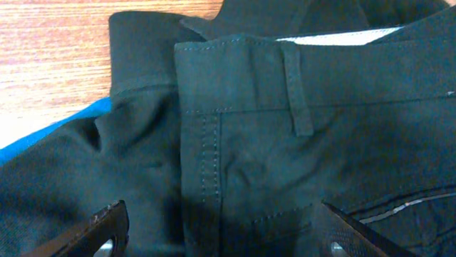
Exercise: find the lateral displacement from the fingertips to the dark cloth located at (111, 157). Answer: left 6.1 centimeters
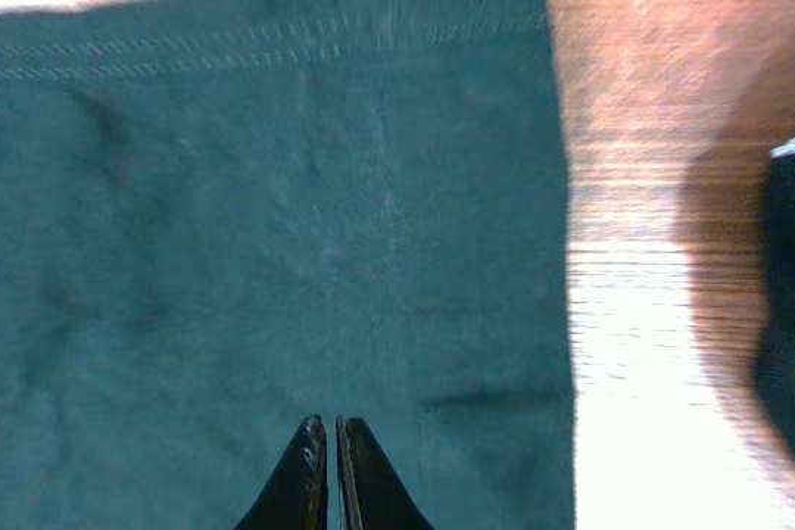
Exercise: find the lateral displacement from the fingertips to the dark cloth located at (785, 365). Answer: right 11.0 centimeters
